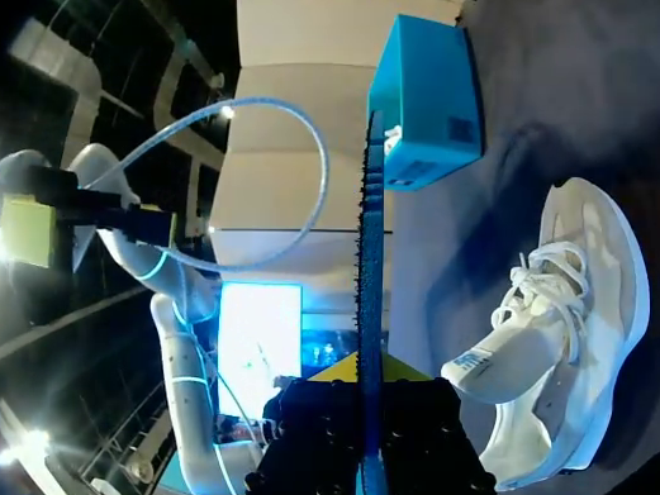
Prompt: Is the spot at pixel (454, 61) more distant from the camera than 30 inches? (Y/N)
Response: N

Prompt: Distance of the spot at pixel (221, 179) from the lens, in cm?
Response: 196.7

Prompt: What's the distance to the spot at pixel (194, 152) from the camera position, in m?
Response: 4.774

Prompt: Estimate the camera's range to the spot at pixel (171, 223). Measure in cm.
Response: 14.3

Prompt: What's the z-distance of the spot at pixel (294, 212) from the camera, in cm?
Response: 188.8

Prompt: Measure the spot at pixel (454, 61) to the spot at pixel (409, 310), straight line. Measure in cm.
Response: 65.7

